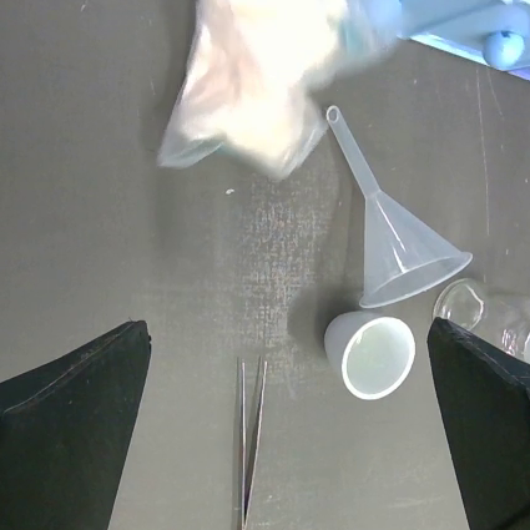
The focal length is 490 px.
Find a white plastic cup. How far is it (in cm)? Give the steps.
Pixel: (369, 347)
Endpoints: (369, 312), (369, 399)
Span in the image = 399 - 312 = 87 px
Actual span ≈ 4.8 cm
Depth = focal length × actual span / span in the image = 490 × 4.8 / 87 = 27.0 cm
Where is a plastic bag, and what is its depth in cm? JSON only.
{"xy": [278, 33], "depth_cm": 20.1}
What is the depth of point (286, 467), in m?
0.295
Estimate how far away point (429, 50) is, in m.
0.272
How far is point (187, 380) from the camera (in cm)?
25.9
